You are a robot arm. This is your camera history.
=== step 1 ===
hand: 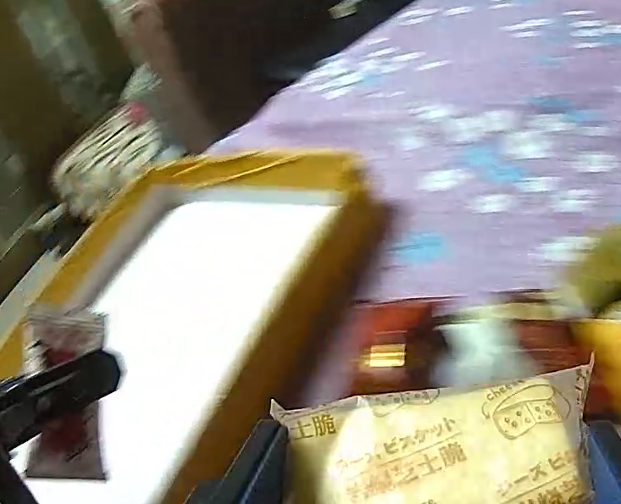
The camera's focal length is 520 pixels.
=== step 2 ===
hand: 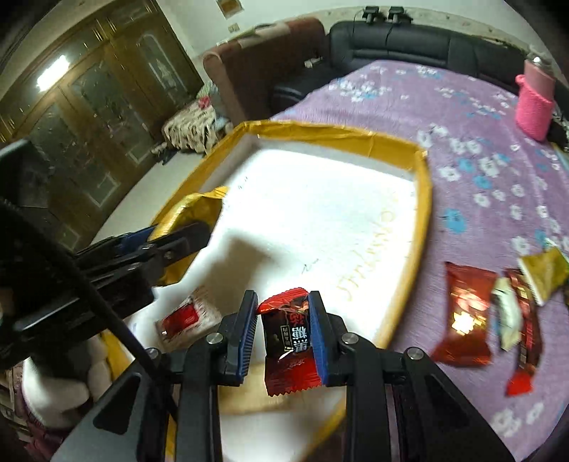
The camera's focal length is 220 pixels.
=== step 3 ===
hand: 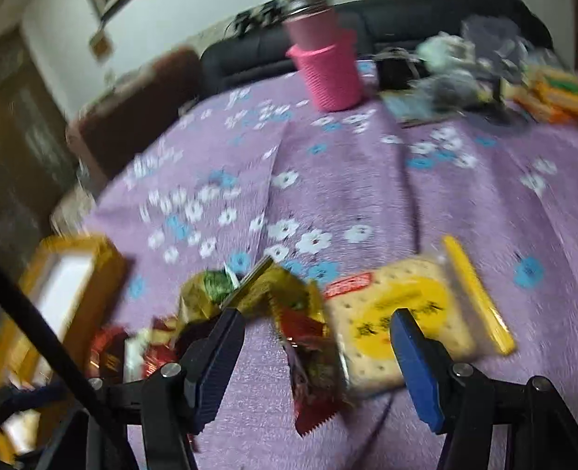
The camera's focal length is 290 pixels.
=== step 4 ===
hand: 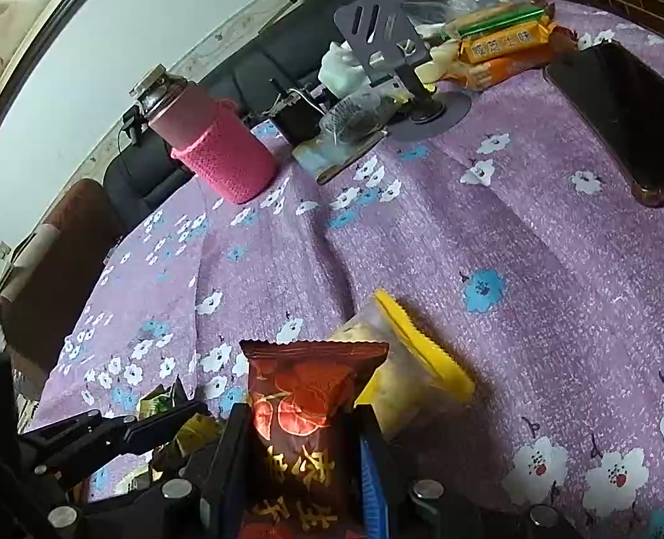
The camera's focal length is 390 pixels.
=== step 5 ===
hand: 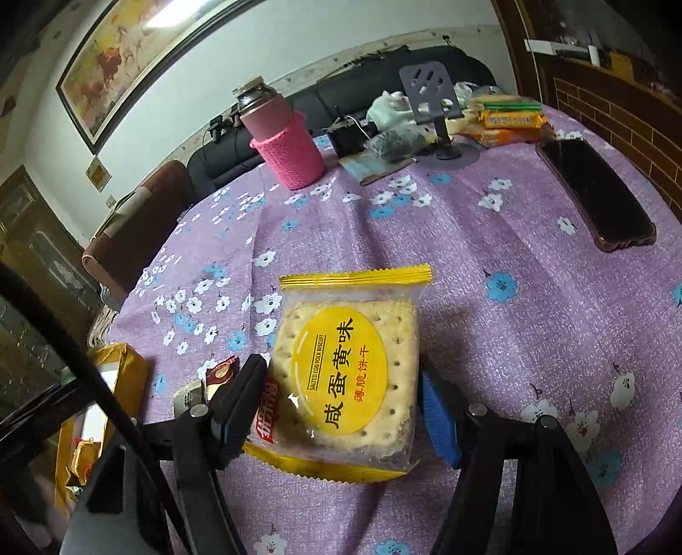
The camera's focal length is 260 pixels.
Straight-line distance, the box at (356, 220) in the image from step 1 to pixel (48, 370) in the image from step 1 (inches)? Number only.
7.6
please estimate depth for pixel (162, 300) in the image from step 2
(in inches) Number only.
7.7
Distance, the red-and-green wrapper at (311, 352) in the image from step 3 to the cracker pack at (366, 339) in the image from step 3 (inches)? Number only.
1.2
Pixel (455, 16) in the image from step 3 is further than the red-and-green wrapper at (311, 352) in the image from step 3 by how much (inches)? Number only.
26.7
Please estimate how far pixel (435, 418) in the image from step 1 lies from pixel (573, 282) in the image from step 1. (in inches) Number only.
4.9
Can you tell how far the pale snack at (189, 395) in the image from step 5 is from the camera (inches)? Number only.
7.4
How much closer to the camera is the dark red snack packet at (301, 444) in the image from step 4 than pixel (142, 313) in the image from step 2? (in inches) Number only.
3.8
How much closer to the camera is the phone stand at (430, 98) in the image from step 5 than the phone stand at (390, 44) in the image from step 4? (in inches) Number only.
2.3
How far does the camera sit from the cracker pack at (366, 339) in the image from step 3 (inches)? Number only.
5.4
